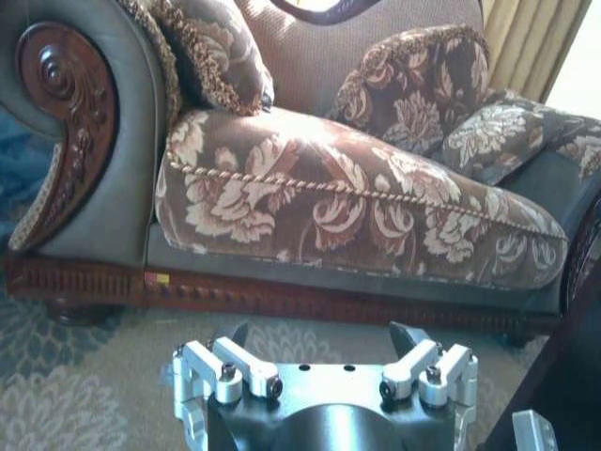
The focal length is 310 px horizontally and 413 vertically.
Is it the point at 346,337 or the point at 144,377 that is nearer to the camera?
the point at 144,377

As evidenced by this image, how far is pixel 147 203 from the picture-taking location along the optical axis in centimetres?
67.9

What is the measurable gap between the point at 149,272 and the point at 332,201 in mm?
463

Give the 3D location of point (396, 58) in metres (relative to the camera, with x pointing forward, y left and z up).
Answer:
(1.333, -0.401, 0.558)

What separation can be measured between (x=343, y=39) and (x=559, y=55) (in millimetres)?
2200

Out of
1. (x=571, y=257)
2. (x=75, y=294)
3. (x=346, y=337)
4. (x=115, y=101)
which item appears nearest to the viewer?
(x=115, y=101)

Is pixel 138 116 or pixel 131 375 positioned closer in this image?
pixel 138 116

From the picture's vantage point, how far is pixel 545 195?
115.5 cm

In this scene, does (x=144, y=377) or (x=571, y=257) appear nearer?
(x=144, y=377)

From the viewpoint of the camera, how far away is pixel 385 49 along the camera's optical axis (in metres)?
1.330

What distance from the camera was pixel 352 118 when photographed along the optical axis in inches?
51.25

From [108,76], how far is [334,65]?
1071 mm

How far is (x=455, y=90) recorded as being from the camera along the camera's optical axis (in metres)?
1.452

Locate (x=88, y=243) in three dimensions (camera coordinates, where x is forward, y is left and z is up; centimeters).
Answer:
(68.0, 48.5, -2.5)

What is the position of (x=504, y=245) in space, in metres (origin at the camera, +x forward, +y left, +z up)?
(0.935, -0.614, -0.039)

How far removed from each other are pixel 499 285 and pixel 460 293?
137 mm

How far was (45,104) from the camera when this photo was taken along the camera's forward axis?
0.565 m

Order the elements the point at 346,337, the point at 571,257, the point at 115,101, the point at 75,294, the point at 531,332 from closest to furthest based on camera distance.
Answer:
1. the point at 115,101
2. the point at 75,294
3. the point at 346,337
4. the point at 571,257
5. the point at 531,332

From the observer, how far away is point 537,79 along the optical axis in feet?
8.872

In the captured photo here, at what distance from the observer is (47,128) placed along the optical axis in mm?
585

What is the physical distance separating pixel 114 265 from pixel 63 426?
25.7 cm

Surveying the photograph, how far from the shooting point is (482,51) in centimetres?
148.5

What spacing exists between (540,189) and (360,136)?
0.742 m
